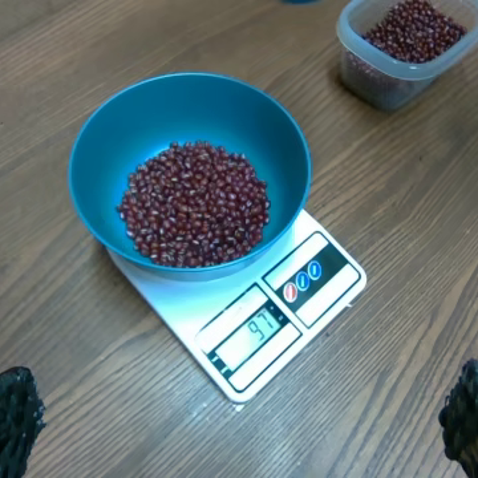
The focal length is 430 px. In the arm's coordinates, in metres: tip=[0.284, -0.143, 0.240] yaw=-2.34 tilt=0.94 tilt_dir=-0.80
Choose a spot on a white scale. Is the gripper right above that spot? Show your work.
White scale: at (244, 318)
Going straight down, the gripper lands at: (231, 445)
Offset right in the picture ≈ 0.006 m
Offset up in the picture ≈ 0.090 m
Picture right, in the arm's axes = (cos(yaw), sin(yaw)) = (cos(-2.34), sin(-2.34)) = (-0.696, -0.718)
Picture up, in the arm's axes = (-sin(yaw), cos(yaw)) = (0.718, -0.696)
Move = offset right × picture right + offset up × picture up = 0.006 × (-0.696, -0.718) + 0.090 × (0.718, -0.696) = (0.060, -0.067) m
Target = tip + move = (0.284, -0.143) + (0.060, -0.067) = (0.344, -0.210) m
Length of the move = √(0.060² + (-0.067)²) = 0.090 m
Lined up (within 0.02 m)? 0.090 ≥ 0.02, so no
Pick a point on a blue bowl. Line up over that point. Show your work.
Blue bowl: at (179, 106)
Going straight down, the gripper lands at: (231, 445)
Offset right in the picture ≈ -0.053 m
Offset up in the picture ≈ 0.248 m
Picture right, in the arm's axes = (cos(yaw), sin(yaw)) = (cos(-2.34), sin(-2.34)) = (-0.696, -0.718)
Picture up, in the arm's axes = (-sin(yaw), cos(yaw)) = (0.718, -0.696)
Move = offset right × picture right + offset up × picture up = -0.053 × (-0.696, -0.718) + 0.248 × (0.718, -0.696) = (0.215, -0.135) m
Target = tip + move = (0.284, -0.143) + (0.215, -0.135) = (0.499, -0.278) m
Length of the move = √(0.215² + (-0.135)²) = 0.254 m
Lined up before the move (within 0.02 m)? 0.254 ≥ 0.02, so no
